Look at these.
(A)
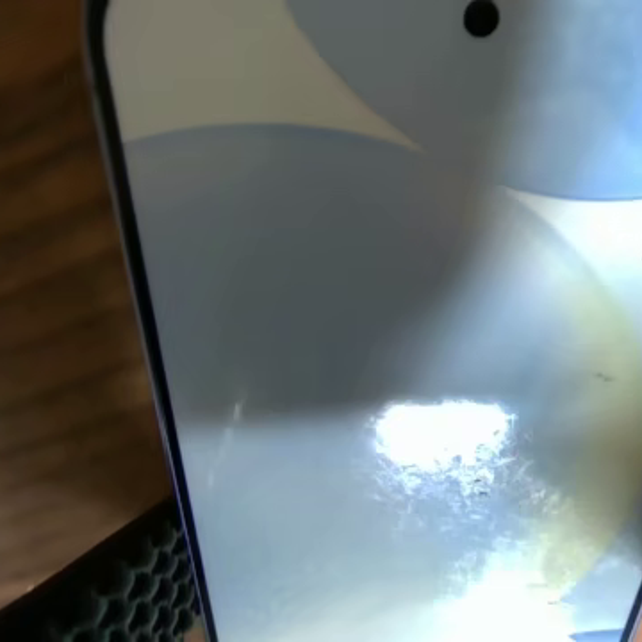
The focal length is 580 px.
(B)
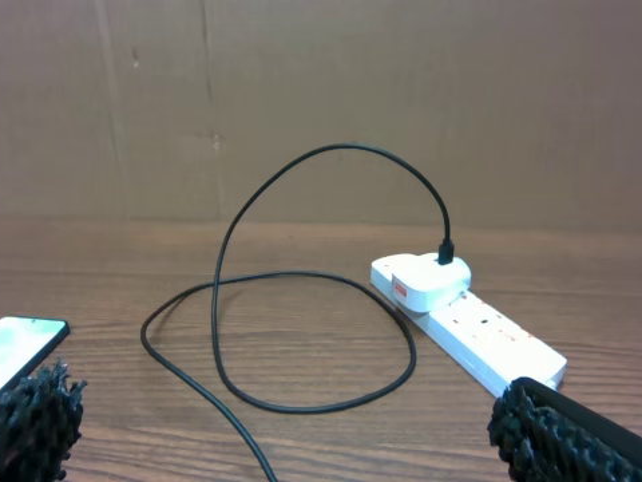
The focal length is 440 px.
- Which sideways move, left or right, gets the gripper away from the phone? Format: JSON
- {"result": "right"}
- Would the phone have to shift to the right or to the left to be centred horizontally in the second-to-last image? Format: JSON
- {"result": "left"}
